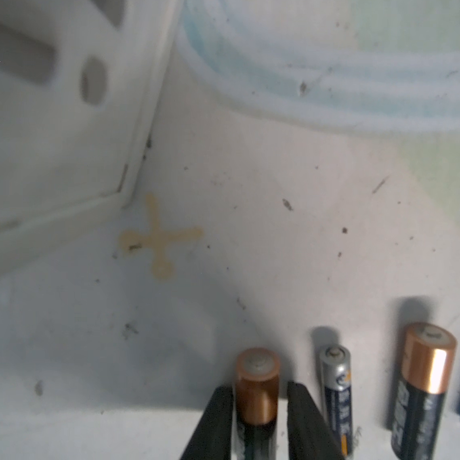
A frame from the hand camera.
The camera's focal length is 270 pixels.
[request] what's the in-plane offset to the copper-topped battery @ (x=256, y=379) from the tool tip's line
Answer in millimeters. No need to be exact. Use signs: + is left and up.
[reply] [2, 14]
